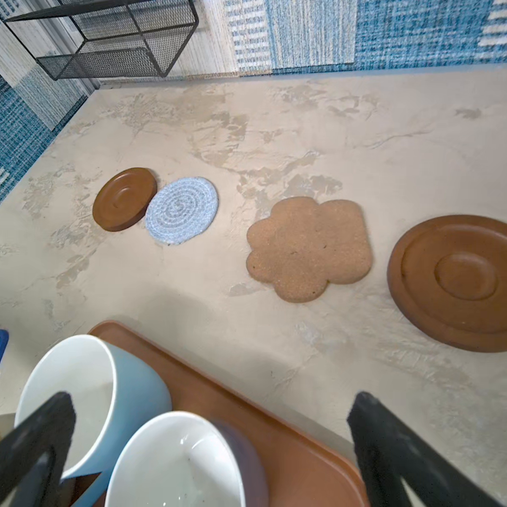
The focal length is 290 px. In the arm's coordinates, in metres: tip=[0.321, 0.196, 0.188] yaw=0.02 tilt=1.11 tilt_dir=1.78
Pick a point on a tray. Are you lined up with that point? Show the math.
Tray: pixel (314, 478)
Where the gripper would land if lowered vertically: (284, 441)
Offset right in the image ≈ 0.018 m
Offset up in the image ≈ -0.021 m
Image right, in the arm's axes = (cos(yaw), sin(yaw)) = (cos(0.02), sin(0.02)) = (1.000, 0.020)
Image up, in the arm's axes = (-sin(yaw), cos(yaw)) = (-0.020, 1.000)
Move = offset right × image right + offset up × image up = 0.018 × (1.000, 0.020) + (-0.021) × (-0.020, 1.000) = (0.018, -0.021) m
Goal = tip + move = (0.321, 0.196) + (0.018, -0.021) = (0.339, 0.175) m
Distance to move = √(0.018² + (-0.021)²) = 0.028 m
Lined up (within 0.02 m)? 0.028 ≥ 0.02, so no
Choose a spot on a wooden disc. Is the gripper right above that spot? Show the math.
Wooden disc: pixel (477, 284)
Where the gripper would land if lowered vertically: (284, 441)
Offset right in the image ≈ 0.168 m
Offset up in the image ≈ 0.096 m
Image right, in the arm's axes = (cos(yaw), sin(yaw)) = (cos(0.02), sin(0.02)) = (1.000, 0.020)
Image up, in the arm's axes = (-sin(yaw), cos(yaw)) = (-0.020, 1.000)
Move = offset right × image right + offset up × image up = 0.168 × (1.000, 0.020) + 0.096 × (-0.020, 1.000) = (0.166, 0.099) m
Goal = tip + move = (0.321, 0.196) + (0.166, 0.099) = (0.487, 0.295) m
Distance to move = √(0.166² + 0.099²) = 0.193 m
Lined up (within 0.02 m)? 0.193 ≥ 0.02, so no
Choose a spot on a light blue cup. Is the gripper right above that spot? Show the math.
Light blue cup: pixel (119, 393)
Where the gripper would land if lowered vertically: (284, 441)
Offset right in the image ≈ -0.089 m
Offset up in the image ≈ 0.023 m
Image right, in the arm's axes = (cos(yaw), sin(yaw)) = (cos(0.02), sin(0.02)) = (1.000, 0.020)
Image up, in the arm's axes = (-sin(yaw), cos(yaw)) = (-0.020, 1.000)
Move = offset right × image right + offset up × image up = -0.089 × (1.000, 0.020) + 0.023 × (-0.020, 1.000) = (-0.089, 0.021) m
Goal = tip + move = (0.321, 0.196) + (-0.089, 0.021) = (0.232, 0.217) m
Distance to move = √((-0.089)² + 0.021²) = 0.091 m
Lined up (within 0.02 m)? 0.091 ≥ 0.02, so no
